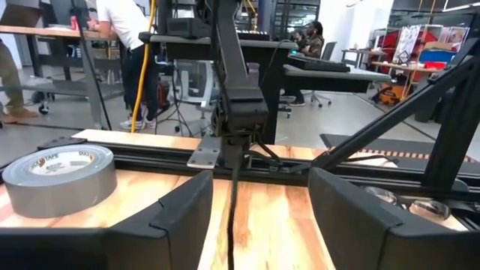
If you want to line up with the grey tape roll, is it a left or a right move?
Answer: left
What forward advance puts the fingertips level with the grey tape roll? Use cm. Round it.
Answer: 19
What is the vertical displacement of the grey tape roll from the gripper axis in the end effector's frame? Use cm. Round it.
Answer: down 11
